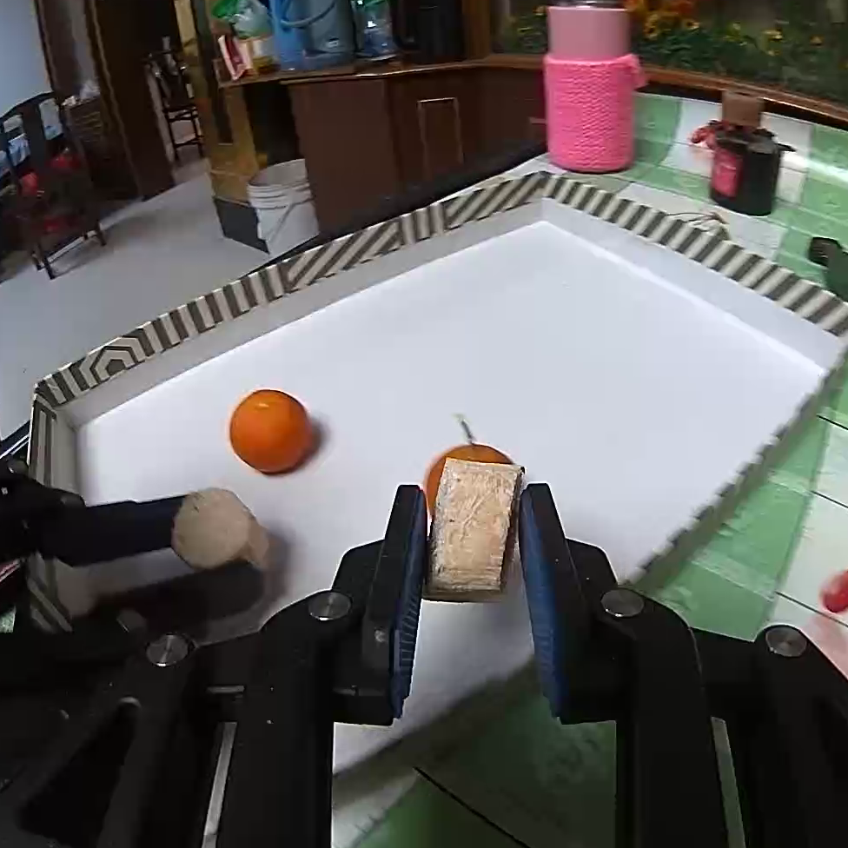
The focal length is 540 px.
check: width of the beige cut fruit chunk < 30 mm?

yes

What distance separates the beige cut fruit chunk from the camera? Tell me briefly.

Approximately 102 mm.

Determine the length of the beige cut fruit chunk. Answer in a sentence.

My estimate is 29 mm.

